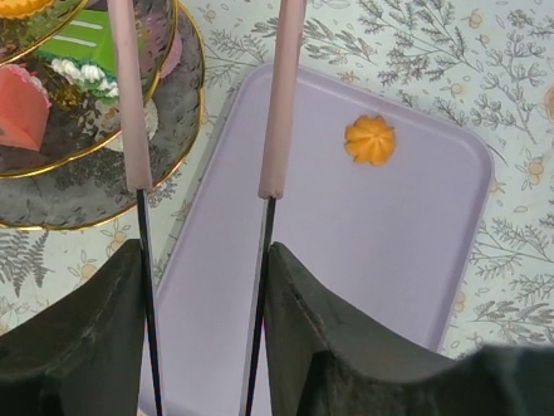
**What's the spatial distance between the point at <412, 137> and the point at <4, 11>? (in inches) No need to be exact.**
14 inches or so.

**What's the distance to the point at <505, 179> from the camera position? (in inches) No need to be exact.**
I'd estimate 19 inches.

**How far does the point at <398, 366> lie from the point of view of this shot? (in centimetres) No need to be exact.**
Estimated at 7 centimetres.

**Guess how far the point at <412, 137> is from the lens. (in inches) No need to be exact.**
Estimated at 19 inches.

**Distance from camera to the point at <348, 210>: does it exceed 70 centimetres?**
no

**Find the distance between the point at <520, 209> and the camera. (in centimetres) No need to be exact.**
48 centimetres or so.

